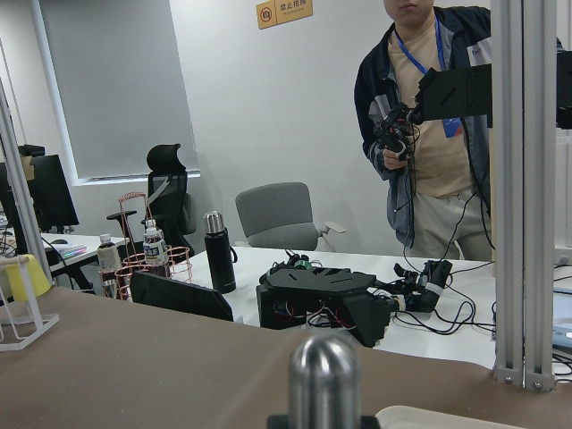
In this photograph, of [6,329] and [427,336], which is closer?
[427,336]

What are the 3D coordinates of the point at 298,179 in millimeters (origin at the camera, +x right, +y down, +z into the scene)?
(81, -232, 2822)

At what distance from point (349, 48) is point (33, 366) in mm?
2244

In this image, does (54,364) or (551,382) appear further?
(54,364)

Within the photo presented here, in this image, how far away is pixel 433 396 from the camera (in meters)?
0.542

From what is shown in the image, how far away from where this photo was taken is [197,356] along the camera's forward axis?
0.717 metres

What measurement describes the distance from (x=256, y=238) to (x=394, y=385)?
5.747 feet

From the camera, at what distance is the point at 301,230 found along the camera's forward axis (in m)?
2.343

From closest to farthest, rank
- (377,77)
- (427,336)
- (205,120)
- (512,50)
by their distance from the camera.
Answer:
(512,50)
(427,336)
(377,77)
(205,120)

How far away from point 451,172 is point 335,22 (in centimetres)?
142.4

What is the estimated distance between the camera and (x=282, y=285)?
35.77 inches

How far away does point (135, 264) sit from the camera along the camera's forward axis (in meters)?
1.291

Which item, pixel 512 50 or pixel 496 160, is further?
pixel 496 160

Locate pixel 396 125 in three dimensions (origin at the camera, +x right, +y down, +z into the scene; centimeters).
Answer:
(33.2, -26.7, 125.7)

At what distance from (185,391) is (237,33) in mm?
2609

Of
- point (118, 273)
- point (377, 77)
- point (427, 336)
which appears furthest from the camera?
point (377, 77)

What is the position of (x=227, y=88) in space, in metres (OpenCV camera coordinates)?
(-0.421, -0.884, 2.919)

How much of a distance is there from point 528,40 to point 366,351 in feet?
1.582

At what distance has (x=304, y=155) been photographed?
9.043 feet

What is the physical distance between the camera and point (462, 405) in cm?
51.8

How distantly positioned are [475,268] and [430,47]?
0.715 meters

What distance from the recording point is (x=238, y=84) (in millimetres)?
2864

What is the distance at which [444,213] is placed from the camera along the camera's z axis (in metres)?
1.487
